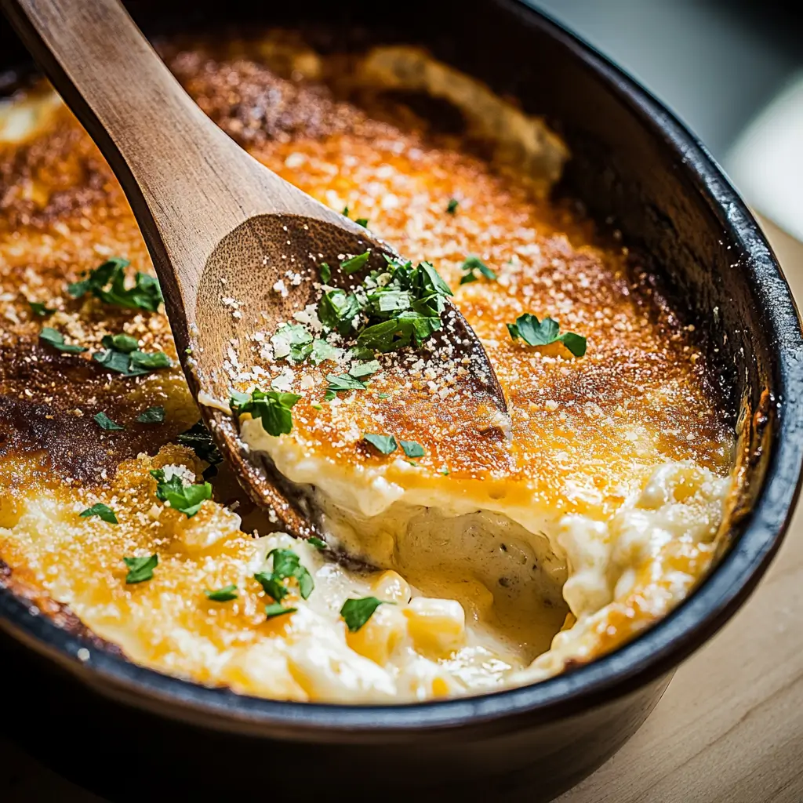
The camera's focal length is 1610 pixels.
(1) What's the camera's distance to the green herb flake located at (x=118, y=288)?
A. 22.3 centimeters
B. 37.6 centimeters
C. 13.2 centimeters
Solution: B.
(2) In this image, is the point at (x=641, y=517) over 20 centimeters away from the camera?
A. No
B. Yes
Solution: B.
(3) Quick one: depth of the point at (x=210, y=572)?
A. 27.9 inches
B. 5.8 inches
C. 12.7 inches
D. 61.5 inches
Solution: C.
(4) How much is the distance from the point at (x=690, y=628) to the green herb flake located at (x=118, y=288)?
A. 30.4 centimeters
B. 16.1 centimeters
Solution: B.
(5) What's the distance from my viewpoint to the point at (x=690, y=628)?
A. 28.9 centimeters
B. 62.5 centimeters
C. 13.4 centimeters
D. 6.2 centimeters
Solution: A.
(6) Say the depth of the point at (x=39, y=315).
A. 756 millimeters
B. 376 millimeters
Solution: B.
